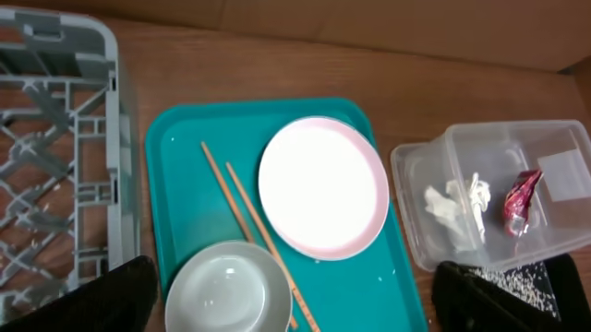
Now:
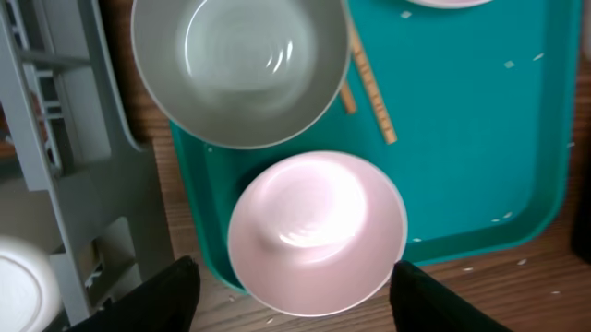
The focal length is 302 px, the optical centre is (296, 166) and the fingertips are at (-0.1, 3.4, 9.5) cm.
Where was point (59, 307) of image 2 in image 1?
out of view
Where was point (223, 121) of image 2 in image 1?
out of view
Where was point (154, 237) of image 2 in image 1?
out of view
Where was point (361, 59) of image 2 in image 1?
[296, 292]
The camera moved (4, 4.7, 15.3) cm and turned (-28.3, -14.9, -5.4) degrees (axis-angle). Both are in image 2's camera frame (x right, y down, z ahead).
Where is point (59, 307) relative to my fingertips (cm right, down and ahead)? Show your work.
In image 1: out of view, so can't triangulate
Depth by eye ≈ 14.0 cm
Right of the camera ≈ -11.2 cm
Down from the camera ≈ 6.6 cm
From the fingertips = (right, down, depth) - fingertips = (-11.2, 6.6, 14.0) - (-0.1, 3.4, 9.5) = (-11.1, 3.2, 4.5) cm
Between the fingers? no
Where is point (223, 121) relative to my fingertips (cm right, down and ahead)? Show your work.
In image 1: out of view, so can't triangulate
Depth by eye ≈ 20.5 cm
Right of the camera = (x - centre x) * depth / focal length = (223 - 296) * 20.5 / 302 = -5.0 cm
Down from the camera = (y - centre y) * depth / focal length = (121 - 166) * 20.5 / 302 = -3.1 cm
From the fingertips = (right, down, depth) - fingertips = (-5.0, -3.1, 20.5) - (-0.1, 3.4, 9.5) = (-4.9, -6.5, 11.0) cm
Between the fingers? no
